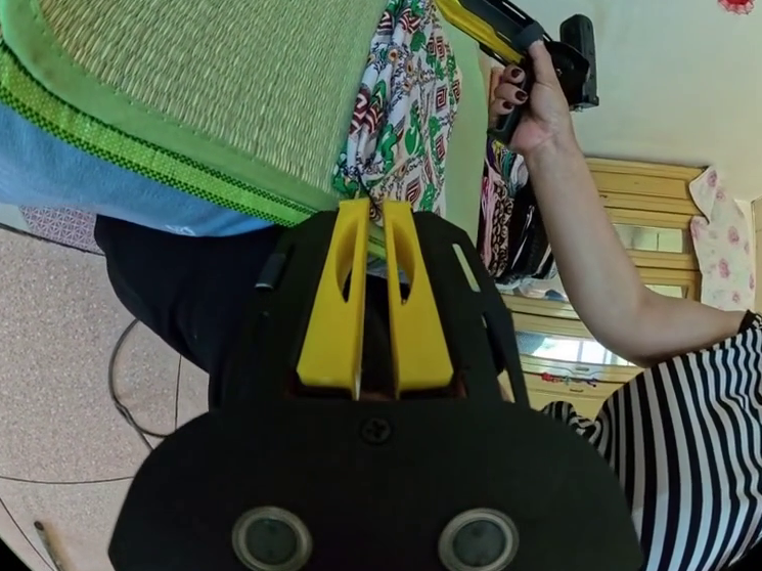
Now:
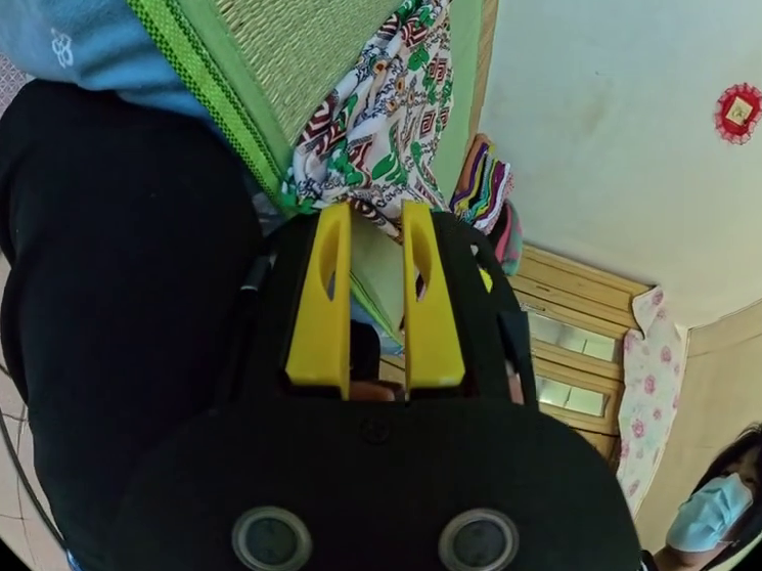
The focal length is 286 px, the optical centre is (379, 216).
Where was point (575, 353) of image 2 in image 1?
[647, 252]
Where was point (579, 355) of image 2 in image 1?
[651, 253]
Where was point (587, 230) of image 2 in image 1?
[628, 128]
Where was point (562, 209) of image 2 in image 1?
[597, 114]
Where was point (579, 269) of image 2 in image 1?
[631, 167]
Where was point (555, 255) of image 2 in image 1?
[605, 159]
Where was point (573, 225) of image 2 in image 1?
[613, 127]
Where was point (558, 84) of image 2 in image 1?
[554, 0]
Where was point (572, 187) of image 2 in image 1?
[600, 92]
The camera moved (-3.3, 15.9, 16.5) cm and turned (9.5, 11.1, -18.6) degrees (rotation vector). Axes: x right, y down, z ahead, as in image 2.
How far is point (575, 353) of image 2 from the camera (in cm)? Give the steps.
In image 1: (647, 252)
Lens distortion: too large to triangulate
Estimated depth ≈ 291.8 cm
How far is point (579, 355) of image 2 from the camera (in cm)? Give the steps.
In image 1: (651, 253)
Lens distortion: too large to triangulate
Estimated depth ≈ 289.1 cm
